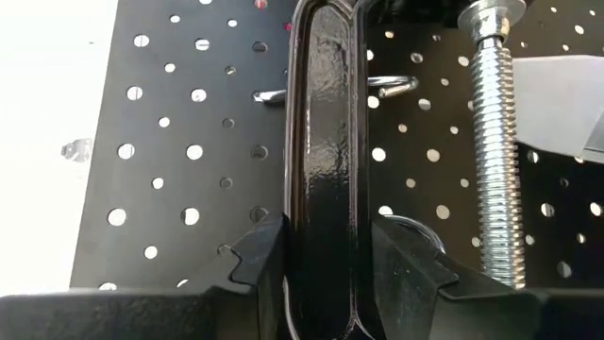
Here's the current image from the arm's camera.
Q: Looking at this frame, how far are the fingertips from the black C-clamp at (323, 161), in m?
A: Approximately 0.024m.
